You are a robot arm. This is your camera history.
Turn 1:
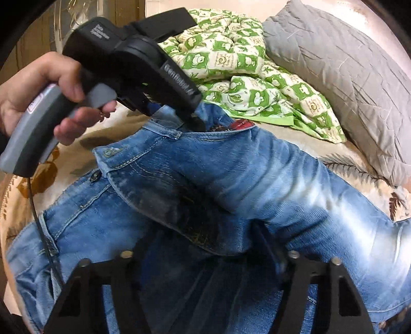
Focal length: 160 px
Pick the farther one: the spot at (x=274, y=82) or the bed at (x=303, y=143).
spot at (x=274, y=82)
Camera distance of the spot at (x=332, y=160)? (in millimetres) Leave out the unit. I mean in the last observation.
200
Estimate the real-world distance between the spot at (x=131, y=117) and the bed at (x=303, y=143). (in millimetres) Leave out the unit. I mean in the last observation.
296
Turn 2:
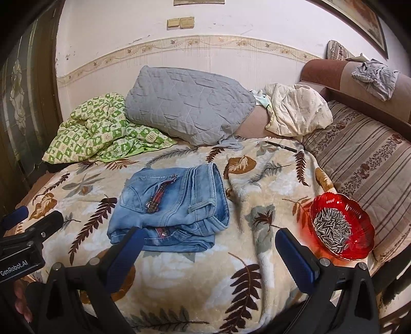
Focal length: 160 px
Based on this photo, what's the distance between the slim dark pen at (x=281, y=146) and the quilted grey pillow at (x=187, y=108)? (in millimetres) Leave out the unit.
431
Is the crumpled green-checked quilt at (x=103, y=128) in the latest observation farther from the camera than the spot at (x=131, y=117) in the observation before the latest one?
Yes
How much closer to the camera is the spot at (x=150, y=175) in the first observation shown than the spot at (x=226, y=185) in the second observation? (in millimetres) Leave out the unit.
317
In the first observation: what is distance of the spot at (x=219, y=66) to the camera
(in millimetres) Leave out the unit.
224
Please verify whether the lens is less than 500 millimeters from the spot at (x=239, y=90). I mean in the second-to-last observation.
Yes
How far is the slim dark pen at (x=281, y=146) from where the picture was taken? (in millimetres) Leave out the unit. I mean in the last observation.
630
